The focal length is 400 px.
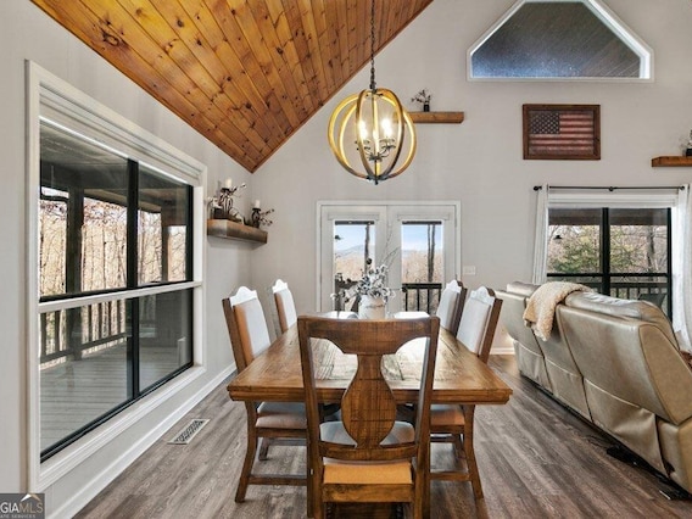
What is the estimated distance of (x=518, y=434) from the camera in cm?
274

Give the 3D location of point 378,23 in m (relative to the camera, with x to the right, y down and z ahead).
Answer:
(0.36, -2.58, 4.37)

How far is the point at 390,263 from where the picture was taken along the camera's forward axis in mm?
5165

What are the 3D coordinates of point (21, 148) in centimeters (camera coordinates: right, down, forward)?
(-133, -46, 168)

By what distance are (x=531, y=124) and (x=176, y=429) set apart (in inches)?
202

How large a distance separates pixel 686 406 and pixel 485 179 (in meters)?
3.67

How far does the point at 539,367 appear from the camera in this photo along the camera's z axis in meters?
3.40

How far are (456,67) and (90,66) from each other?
428 centimetres

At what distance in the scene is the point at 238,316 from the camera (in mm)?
1923

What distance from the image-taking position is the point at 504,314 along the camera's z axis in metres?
3.78

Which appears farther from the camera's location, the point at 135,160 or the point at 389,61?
the point at 389,61

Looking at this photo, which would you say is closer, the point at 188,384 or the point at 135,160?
the point at 135,160

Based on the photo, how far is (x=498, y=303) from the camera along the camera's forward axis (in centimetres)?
191

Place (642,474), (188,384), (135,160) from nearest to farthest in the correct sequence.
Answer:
(642,474), (135,160), (188,384)

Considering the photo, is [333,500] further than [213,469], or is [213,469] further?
[213,469]

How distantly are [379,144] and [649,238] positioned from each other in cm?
447

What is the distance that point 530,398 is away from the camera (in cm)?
340

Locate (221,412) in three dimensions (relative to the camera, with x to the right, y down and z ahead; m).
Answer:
(-0.99, 1.21, 3.21)

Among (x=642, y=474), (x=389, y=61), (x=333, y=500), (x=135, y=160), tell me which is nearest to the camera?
(x=333, y=500)

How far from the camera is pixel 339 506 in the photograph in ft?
6.10

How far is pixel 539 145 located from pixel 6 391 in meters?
5.51

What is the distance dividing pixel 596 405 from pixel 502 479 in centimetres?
84

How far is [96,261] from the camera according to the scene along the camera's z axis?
2.33 meters
